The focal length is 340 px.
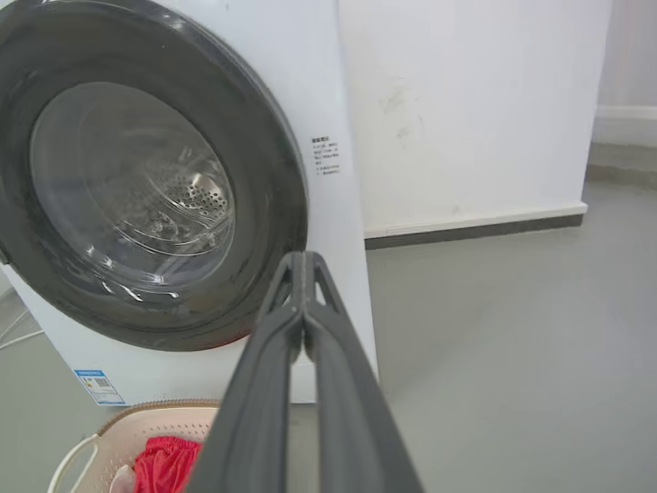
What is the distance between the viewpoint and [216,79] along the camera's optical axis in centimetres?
32.5

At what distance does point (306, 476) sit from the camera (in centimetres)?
55.8

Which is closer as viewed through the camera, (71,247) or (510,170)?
(71,247)

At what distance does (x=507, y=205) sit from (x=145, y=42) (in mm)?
1061

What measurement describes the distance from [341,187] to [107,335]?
1.509ft

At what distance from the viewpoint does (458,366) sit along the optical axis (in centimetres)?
73.2

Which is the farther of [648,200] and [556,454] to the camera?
[648,200]

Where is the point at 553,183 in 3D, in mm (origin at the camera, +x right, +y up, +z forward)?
(661, 186, 1048)

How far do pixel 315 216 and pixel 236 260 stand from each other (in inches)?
4.89

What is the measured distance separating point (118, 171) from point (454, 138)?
0.866m

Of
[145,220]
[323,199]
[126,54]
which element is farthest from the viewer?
[145,220]

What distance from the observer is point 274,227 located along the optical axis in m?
0.410

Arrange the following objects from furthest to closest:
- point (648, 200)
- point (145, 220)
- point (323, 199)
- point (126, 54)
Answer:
point (648, 200) > point (145, 220) > point (323, 199) > point (126, 54)

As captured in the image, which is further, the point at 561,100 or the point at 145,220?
the point at 561,100

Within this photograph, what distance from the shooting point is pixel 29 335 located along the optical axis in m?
1.023

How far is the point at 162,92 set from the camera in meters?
0.354

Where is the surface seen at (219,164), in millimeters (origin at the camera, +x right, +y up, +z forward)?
(-155, 116, 465)

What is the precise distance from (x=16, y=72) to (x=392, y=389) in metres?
0.779

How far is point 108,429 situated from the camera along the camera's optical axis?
0.516 metres

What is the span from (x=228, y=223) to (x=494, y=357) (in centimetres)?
61.3

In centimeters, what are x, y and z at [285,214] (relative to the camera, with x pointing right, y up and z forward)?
(-5.2, 3.8, 39.7)

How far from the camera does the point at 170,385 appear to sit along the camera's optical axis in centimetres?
64.7

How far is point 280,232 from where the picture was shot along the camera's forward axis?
411 millimetres
